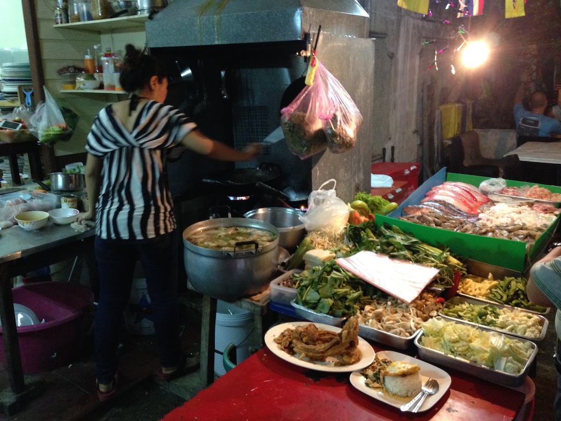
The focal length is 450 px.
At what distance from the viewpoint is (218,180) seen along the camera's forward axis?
3939 millimetres

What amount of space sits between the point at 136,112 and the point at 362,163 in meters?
2.11

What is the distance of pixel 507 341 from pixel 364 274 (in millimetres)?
709

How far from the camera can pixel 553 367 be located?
3641mm

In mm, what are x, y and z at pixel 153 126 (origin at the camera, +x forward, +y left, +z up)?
(2713, 767, 505)

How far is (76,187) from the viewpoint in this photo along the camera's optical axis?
4.01 meters

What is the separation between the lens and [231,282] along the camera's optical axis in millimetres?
2346

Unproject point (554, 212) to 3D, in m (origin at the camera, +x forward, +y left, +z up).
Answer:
(3.50, -2.14, -0.01)

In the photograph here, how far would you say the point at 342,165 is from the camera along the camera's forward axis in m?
3.76

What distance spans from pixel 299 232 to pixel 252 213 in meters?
0.41

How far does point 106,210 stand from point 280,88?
2.06 m

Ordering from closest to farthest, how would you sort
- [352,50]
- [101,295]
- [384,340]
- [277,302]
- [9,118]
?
[384,340], [277,302], [101,295], [352,50], [9,118]

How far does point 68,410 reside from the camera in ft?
10.6

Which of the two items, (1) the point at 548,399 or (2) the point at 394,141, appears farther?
(2) the point at 394,141

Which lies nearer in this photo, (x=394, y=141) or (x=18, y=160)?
(x=18, y=160)

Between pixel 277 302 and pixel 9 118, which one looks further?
pixel 9 118

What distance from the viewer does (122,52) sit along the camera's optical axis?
474 cm

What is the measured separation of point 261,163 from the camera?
4297 mm

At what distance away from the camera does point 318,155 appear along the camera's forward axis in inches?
134

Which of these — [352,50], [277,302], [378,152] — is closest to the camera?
[277,302]

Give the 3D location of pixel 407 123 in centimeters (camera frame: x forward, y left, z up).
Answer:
(798, -226, 155)

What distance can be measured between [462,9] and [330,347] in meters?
8.43

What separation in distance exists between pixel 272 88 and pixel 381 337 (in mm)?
2850
